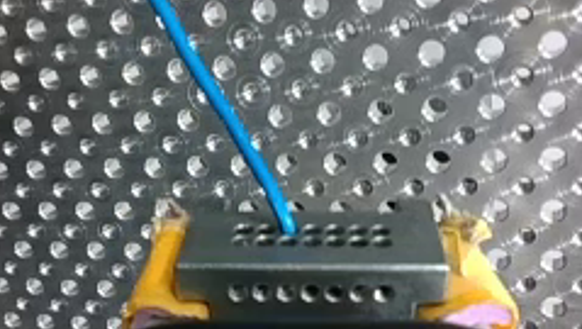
1. Estimate how far from the lens the surface at 169,152 is. In metres, please. No need to be exact. Reply in plain English.
By my estimate, the surface at 169,152 is 0.31 m from the camera.
2. Estimate how far from the lens the surface at 556,259 is. In metres, please. No need to be exact. Reply in plain English.
By my estimate, the surface at 556,259 is 0.27 m from the camera.
3. Estimate how far from the lens the grey connector at 308,254 is. In metres, please. No need to be exact. Reply in plain English.
By my estimate, the grey connector at 308,254 is 0.12 m from the camera.
4. Estimate how far from the lens the surface at 524,127 is. In metres, please. No need to be exact. Reply in plain English.
By my estimate, the surface at 524,127 is 0.26 m from the camera.
